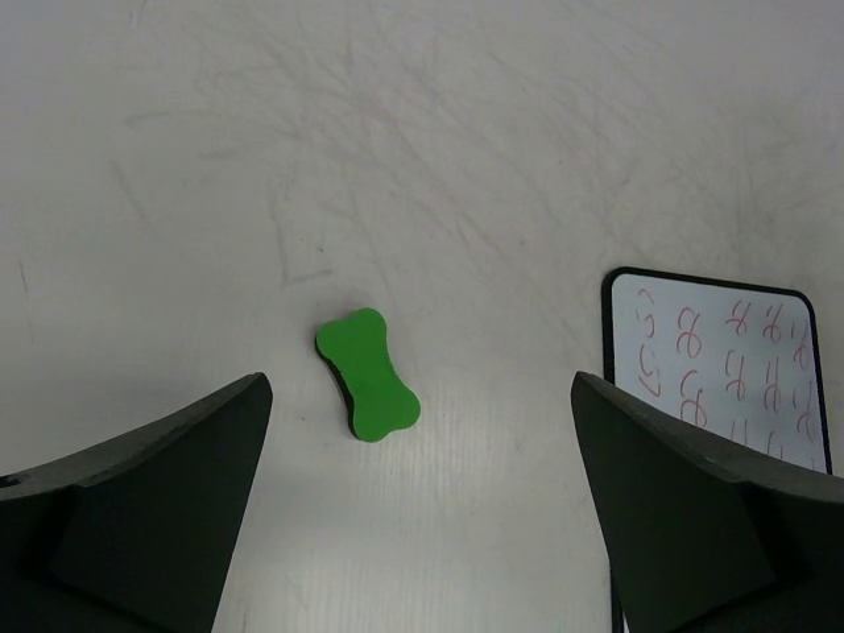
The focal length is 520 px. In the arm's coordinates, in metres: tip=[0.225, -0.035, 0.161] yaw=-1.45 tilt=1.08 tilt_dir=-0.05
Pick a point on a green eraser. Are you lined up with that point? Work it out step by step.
Green eraser: at (383, 405)
Where the gripper would land, going straight down: (322, 398)
Gap right in the image: about 0.032 m
Gap up in the image: about -0.005 m
Image right, in the arm's axes = (cos(yaw), sin(yaw)) = (cos(-1.45), sin(-1.45)) = (0.121, -0.993)
Image up, in the arm's axes = (-sin(yaw), cos(yaw)) = (0.993, 0.121)
Move = gap right * image right + gap up * image up = 0.032 * (0.121, -0.993) + (-0.005) * (0.993, 0.121) = (-0.001, -0.032) m
Target = tip + move = (0.225, -0.035) + (-0.001, -0.032) = (0.224, -0.067) m
Length of the move = sqrt((-0.001)^2 + (-0.032)^2) = 0.032 m
Lined up (within 0.02 m)? 0.032 >= 0.02, so no
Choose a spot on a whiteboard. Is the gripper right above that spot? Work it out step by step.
Whiteboard: at (716, 352)
Where the gripper would land, going straight down: (322, 398)
Gap right in the image: about 0.297 m
Gap up in the image: about 0.033 m
Image right, in the arm's axes = (cos(yaw), sin(yaw)) = (cos(-1.45), sin(-1.45)) = (0.121, -0.993)
Image up, in the arm's axes = (-sin(yaw), cos(yaw)) = (0.993, 0.121)
Move = gap right * image right + gap up * image up = 0.297 * (0.121, -0.993) + 0.033 * (0.993, 0.121) = (0.069, -0.291) m
Target = tip + move = (0.225, -0.035) + (0.069, -0.291) = (0.294, -0.326) m
Length of the move = sqrt(0.069^2 + (-0.291)^2) = 0.299 m
Lined up (within 0.02 m)? 0.299 >= 0.02, so no
